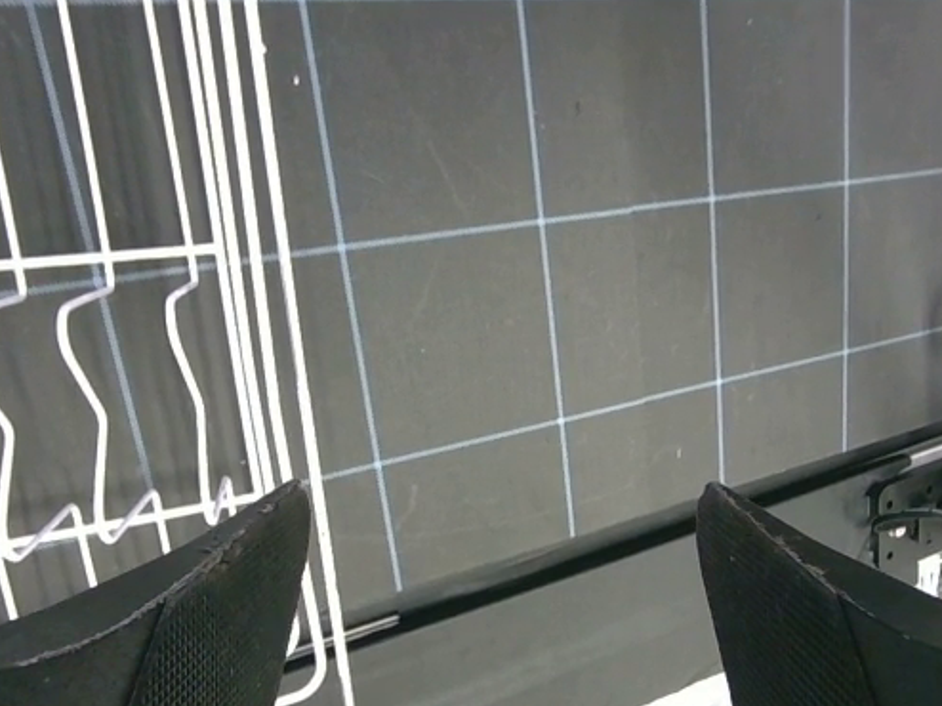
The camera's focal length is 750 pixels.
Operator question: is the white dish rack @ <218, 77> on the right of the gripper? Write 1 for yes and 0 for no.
0
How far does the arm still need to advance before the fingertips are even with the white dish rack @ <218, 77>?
Around 23.1 cm.
